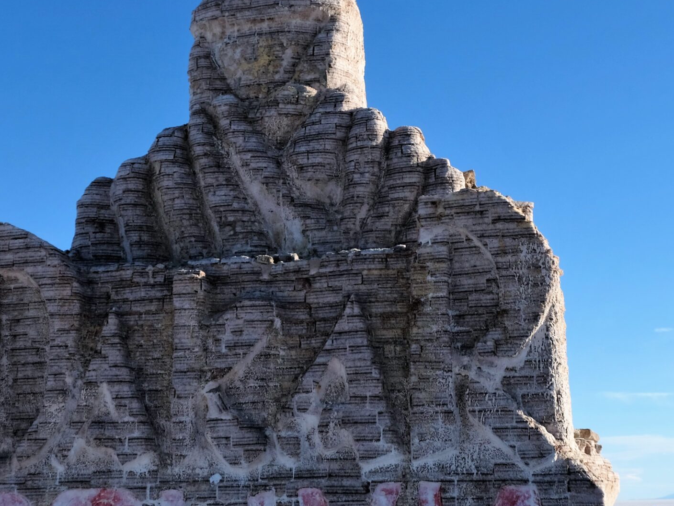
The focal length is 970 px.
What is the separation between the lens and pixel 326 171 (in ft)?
54.8

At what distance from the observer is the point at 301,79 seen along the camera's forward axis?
702 inches

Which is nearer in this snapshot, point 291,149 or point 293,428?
point 293,428

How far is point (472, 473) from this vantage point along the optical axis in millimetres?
13722

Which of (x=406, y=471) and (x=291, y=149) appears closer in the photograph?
(x=406, y=471)

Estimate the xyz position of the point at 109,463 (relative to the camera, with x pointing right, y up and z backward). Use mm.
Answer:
(-3439, -3186, -14388)

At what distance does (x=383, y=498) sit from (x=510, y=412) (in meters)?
2.18

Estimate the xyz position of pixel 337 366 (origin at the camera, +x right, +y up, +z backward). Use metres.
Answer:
(0.01, -1.69, -14.43)

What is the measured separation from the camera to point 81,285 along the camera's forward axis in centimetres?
1535

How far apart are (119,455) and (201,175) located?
5.26m

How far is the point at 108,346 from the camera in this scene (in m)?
15.0

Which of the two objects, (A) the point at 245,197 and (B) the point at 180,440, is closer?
(B) the point at 180,440

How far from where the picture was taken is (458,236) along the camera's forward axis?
14.6 meters

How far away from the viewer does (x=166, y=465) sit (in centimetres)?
1435

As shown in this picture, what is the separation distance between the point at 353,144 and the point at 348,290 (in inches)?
116

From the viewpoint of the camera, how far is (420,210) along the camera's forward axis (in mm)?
14647

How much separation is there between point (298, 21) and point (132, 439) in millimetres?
8274

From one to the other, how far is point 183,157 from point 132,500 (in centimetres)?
626

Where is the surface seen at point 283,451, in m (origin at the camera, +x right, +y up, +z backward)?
(-0.79, -2.93, -14.20)

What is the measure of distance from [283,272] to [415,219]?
222 cm

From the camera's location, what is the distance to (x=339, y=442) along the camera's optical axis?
556 inches
